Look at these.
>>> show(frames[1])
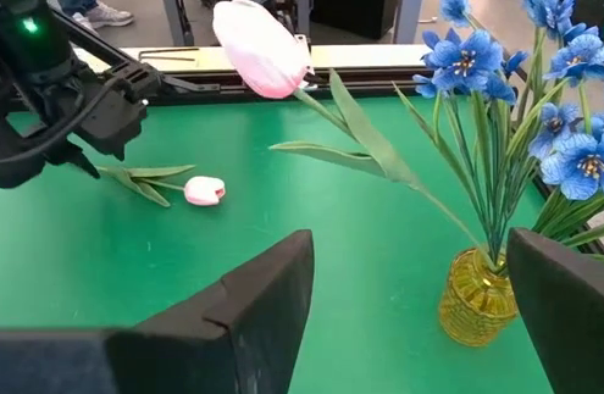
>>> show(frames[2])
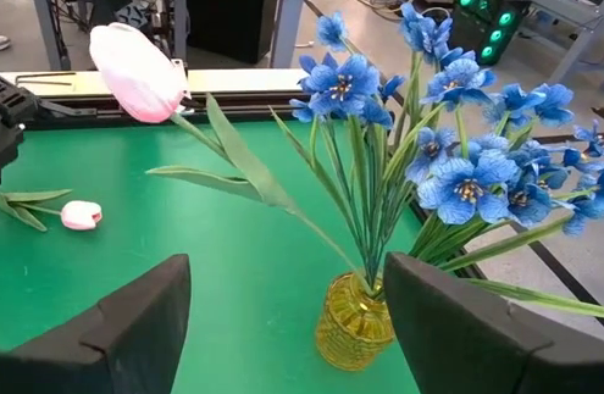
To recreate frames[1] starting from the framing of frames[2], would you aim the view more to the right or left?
left

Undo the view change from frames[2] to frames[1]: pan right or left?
right

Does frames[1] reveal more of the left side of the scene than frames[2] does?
yes

